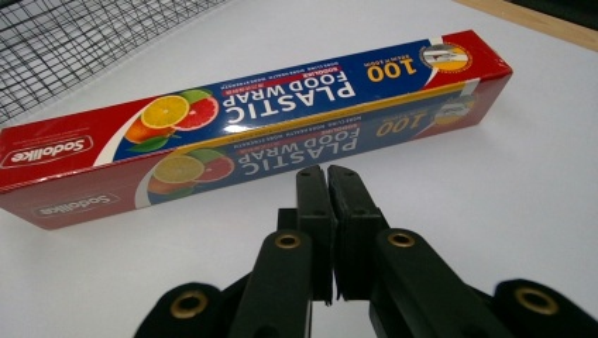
Between point (74,134) and point (385,147), the object deeper in the scene is point (385,147).
A straight line from point (580,138) to point (113,142) would be 343 mm long.
The depth of point (265,133) is 190 mm.
The camera sees point (113,142) at a depth of 186 mm.
